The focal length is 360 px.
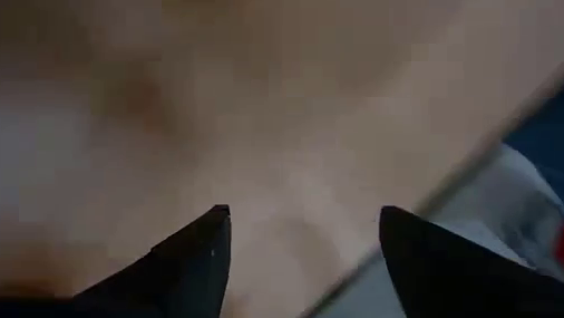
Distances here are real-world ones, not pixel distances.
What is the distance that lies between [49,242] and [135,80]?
0.221ft

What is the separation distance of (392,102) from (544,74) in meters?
0.098

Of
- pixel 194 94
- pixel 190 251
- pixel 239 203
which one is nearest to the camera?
pixel 190 251

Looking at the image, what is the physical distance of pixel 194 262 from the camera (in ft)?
0.229

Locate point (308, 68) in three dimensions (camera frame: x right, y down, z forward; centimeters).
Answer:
(0.8, -2.9, 11.5)

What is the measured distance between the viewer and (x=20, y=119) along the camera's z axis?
86 millimetres

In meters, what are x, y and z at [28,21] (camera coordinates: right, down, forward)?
(-0.054, -0.029, 0.074)

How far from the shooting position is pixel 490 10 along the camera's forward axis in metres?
0.134

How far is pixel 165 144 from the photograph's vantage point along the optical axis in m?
0.111

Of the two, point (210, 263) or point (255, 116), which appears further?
point (255, 116)

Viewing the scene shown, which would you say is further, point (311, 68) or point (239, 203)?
point (239, 203)

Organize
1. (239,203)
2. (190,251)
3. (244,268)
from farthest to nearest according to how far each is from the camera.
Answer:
(244,268), (239,203), (190,251)

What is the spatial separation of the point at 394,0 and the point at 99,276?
0.480ft

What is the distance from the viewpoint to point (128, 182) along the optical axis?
4.52 inches

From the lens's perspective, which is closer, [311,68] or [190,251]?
[190,251]

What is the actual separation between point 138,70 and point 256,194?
7.4cm

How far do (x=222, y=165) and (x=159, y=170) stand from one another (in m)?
0.022

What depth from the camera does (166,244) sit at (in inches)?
3.02

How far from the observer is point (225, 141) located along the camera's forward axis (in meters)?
0.121

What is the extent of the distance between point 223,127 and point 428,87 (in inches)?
3.46

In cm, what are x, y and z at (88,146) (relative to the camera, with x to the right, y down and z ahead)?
(-5.5, -0.3, 10.0)

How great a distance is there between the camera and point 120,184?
114 millimetres

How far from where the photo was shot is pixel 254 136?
126mm
